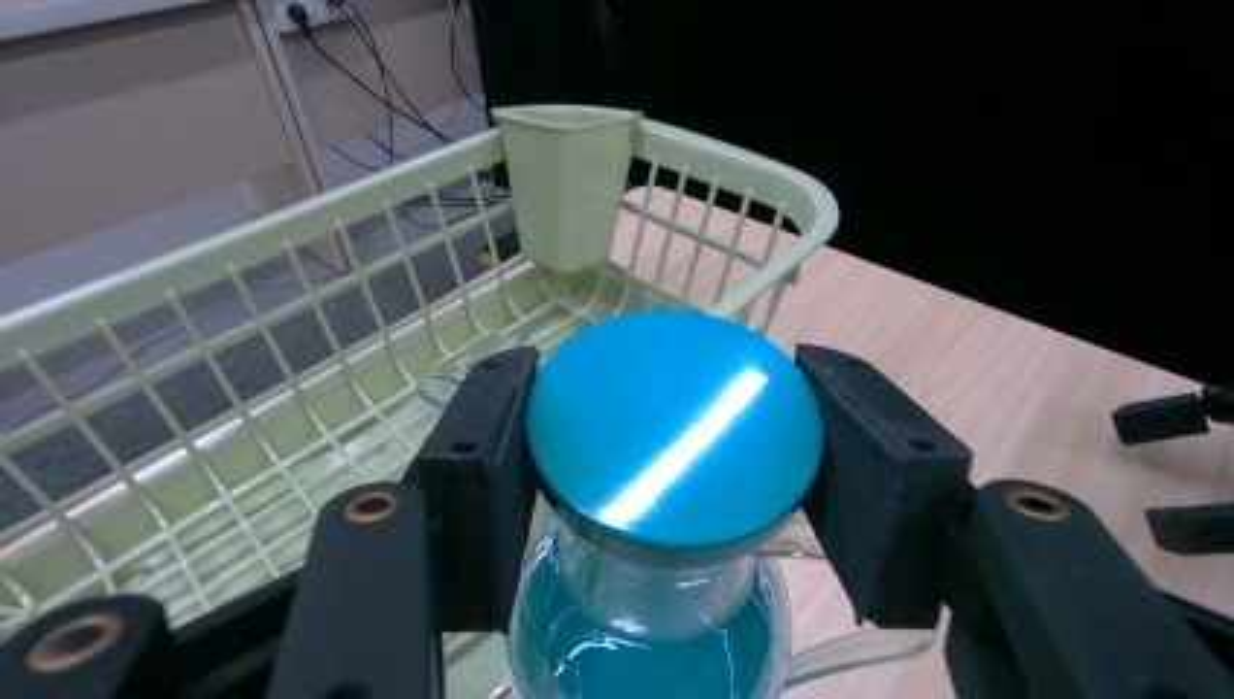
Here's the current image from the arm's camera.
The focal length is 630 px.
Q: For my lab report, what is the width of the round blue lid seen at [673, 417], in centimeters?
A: Just about 3.8 centimeters.
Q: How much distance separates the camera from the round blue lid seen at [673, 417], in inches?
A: Close to 3.2 inches.
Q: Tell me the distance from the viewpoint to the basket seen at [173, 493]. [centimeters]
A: Around 33.3 centimeters.
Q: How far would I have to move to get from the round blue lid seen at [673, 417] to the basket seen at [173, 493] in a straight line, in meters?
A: Estimated: 0.356 meters.
